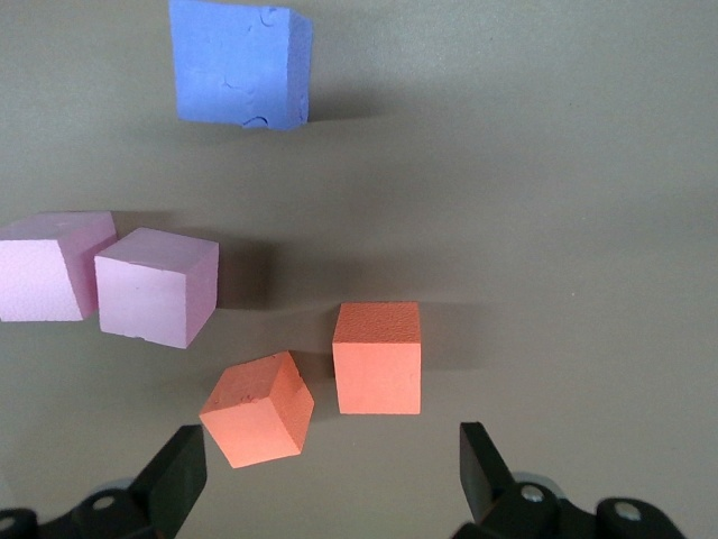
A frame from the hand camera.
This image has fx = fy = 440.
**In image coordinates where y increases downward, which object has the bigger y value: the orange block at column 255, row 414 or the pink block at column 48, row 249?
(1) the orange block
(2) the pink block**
1

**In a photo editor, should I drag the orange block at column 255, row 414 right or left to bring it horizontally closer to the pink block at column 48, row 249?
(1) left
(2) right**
1

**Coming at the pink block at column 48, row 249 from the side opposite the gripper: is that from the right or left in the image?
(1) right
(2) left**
2

